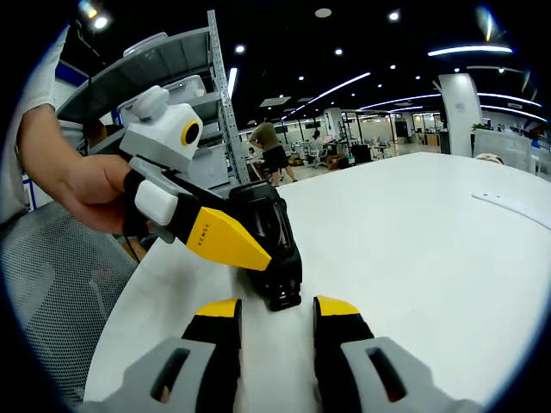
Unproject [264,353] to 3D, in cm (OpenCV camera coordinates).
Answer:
(-0.9, 9.0, 9.1)

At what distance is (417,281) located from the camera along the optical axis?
107mm

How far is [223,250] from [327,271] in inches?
3.99

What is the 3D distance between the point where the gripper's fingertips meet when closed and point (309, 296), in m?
0.023

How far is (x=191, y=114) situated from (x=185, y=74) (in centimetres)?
165.0

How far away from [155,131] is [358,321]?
193 mm

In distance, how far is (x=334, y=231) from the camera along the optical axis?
8.69 inches

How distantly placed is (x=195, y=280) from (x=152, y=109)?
18.4 cm

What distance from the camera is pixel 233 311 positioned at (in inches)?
3.44

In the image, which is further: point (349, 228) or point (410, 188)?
point (410, 188)

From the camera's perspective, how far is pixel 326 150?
454.7 cm

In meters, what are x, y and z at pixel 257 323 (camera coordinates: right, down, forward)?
(-0.015, 0.083, 0.117)

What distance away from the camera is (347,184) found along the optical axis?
1.323 feet

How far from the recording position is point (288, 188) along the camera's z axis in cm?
48.5

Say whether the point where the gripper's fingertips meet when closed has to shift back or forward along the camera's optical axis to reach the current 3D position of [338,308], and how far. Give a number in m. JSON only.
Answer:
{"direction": "back", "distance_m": 0.040}

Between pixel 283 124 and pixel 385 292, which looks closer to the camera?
pixel 385 292

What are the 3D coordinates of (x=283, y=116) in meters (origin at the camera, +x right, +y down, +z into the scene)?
(0.161, -3.082, 5.304)

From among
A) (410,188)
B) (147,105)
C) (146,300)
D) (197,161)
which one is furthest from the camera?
(197,161)

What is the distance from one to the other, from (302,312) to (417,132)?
683.0cm

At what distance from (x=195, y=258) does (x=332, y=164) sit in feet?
14.691

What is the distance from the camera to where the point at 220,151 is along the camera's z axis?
1.072 m

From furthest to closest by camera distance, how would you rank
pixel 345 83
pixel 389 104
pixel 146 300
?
pixel 389 104 > pixel 345 83 > pixel 146 300

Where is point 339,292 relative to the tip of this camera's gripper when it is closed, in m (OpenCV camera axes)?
(0.044, 0.002, 0.002)

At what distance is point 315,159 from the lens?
15.686ft

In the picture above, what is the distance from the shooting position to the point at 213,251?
0.094 m

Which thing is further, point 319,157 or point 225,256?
point 319,157

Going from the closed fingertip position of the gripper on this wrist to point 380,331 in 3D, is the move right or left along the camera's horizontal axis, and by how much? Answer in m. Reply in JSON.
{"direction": "right", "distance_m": 0.060}
